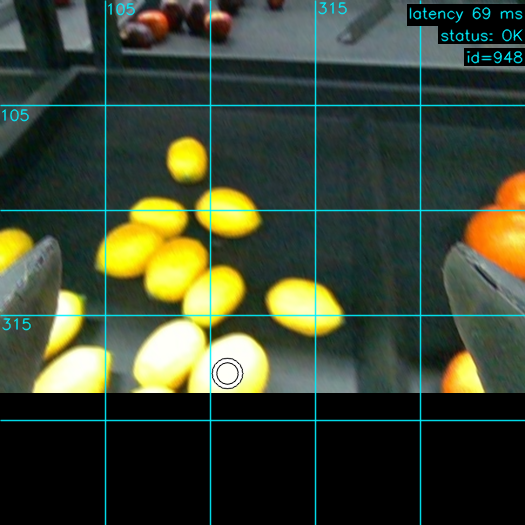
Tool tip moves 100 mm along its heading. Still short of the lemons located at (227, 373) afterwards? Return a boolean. True
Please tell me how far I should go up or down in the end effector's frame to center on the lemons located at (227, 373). 319 mm down.
